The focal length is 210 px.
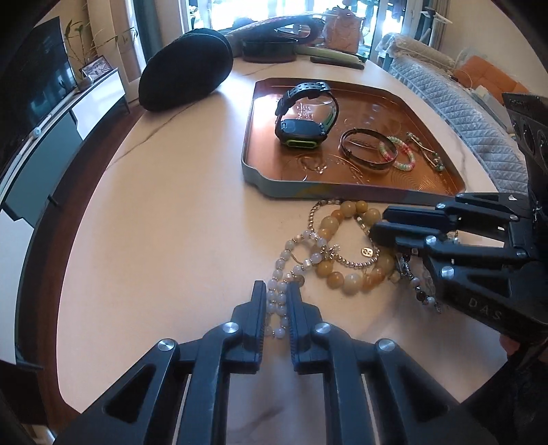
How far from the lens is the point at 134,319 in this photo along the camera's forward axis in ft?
0.38

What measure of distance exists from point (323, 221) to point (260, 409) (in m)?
0.14

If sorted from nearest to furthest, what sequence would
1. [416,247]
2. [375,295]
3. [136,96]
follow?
[416,247] → [375,295] → [136,96]

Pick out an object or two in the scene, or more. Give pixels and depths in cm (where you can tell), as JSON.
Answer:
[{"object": "black watch", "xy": [303, 116]}, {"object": "black cushion", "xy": [186, 68], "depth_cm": 20.7}, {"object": "gold chain", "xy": [356, 262]}, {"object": "copper-orange tray", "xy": [346, 191], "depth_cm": 16.0}, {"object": "dark metallic bangle", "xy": [366, 150]}, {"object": "cream table", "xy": [154, 205], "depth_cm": 16.7}]

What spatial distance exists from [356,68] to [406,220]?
528mm

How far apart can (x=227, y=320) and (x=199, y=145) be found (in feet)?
0.59

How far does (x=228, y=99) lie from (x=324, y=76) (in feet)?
0.72

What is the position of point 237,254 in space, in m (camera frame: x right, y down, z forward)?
(-0.026, 0.015, 0.145)

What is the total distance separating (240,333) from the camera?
0.07 meters

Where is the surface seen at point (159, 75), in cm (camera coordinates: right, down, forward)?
(-15.5, -21.0, 19.2)

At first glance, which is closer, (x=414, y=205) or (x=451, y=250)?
(x=451, y=250)

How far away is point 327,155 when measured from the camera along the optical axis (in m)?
0.20

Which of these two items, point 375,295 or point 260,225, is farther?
point 260,225

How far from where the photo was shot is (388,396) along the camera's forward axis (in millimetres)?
43

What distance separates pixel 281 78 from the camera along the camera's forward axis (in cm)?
27.8

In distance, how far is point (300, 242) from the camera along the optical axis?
0.489 feet

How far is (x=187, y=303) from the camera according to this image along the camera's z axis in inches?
4.95

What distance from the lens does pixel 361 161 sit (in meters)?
0.19
